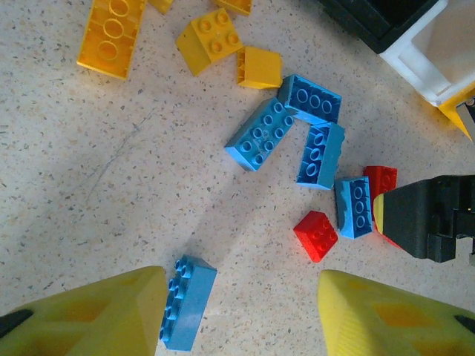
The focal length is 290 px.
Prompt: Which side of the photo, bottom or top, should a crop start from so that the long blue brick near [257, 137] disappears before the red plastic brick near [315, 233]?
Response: top

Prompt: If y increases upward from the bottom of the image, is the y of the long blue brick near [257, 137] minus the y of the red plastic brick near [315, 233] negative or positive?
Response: positive

